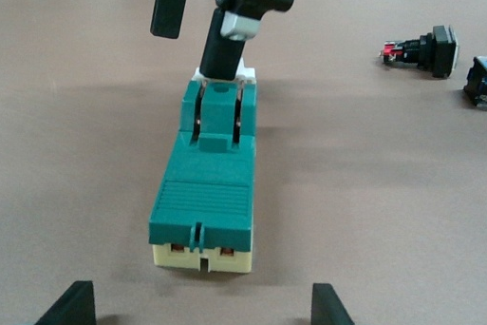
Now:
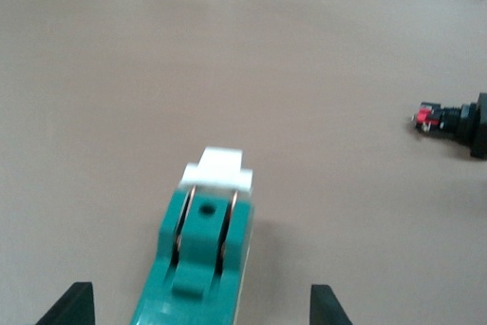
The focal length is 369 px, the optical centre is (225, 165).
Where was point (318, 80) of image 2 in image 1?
[293, 39]
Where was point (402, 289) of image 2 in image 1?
[393, 159]
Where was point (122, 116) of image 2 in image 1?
[121, 73]
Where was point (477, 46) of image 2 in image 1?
[425, 10]
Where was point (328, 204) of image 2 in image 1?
[319, 114]
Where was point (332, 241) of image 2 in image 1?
[327, 135]
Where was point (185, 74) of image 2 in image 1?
[172, 43]
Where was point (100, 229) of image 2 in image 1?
[117, 145]
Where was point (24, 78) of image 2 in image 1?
[20, 55]
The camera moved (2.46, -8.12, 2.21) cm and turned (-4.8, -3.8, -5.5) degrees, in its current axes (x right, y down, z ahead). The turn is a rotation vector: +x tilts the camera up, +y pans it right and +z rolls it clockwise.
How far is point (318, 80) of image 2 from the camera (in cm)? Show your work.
Same point in image 1: (293, 39)
Lens distortion: small
Without the rotation = (293, 39) rotated by (4.8, 3.8, 5.5) degrees = (335, 10)
Parallax in y = 10 - 80 = -70 px
Pixels from centre = 10 - 165 = -155 px
Depth = (focal length * move down - pixels from centre * move ahead) / parallax = (369 * (-8.12) - (-155) * 2.21) / (-70) = (-2996.28 - (-342.55)) / (-70) = -2653.73 / (-70) = 37.9 cm
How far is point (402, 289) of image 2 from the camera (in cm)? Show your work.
Same point in image 1: (393, 159)
Lens distortion: small
Without the rotation = (393, 159) rotated by (4.8, 3.8, 5.5) degrees = (425, 145)
Parallax in y = 145 - 289 = -144 px
Pixels from centre = 145 - 165 = -20 px
Depth = (focal length * move down - pixels from centre * move ahead) / parallax = (369 * (-8.12) - (-20) * 2.21) / (-144) = (-2996.28 - (-44.2)) / (-144) = -2952.08 / (-144) = 20.5 cm
